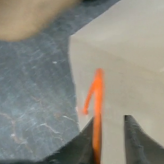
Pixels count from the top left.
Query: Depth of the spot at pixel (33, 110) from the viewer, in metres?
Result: Roughly 0.457 metres
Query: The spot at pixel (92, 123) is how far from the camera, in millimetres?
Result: Roughly 122 millimetres
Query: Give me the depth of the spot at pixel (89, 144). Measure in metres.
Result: Roughly 0.095 metres
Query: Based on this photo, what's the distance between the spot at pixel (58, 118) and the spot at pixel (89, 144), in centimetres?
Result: Roughly 35.2 centimetres
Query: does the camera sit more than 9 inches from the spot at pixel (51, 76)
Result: Yes
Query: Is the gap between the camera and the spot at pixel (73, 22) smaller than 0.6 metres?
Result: Yes
